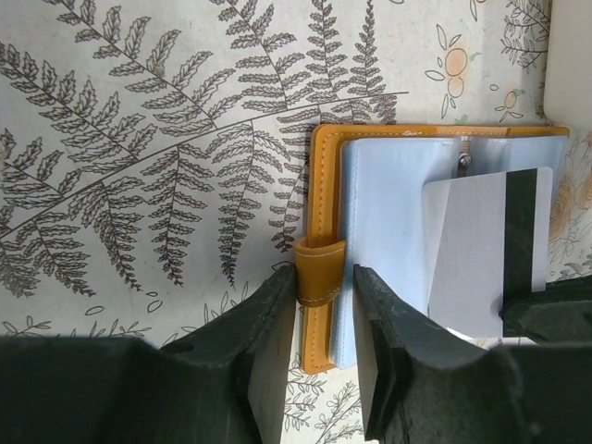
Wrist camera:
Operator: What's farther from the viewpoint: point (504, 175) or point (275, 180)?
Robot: Point (504, 175).
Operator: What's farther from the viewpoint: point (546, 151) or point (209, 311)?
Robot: Point (546, 151).
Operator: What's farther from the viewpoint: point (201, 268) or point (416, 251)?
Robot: Point (416, 251).
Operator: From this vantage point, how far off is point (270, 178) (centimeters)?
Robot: 13.8 cm.
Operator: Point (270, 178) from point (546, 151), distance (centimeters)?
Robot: 14.5 cm.
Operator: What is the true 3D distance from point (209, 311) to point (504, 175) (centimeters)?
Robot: 13.2 cm.
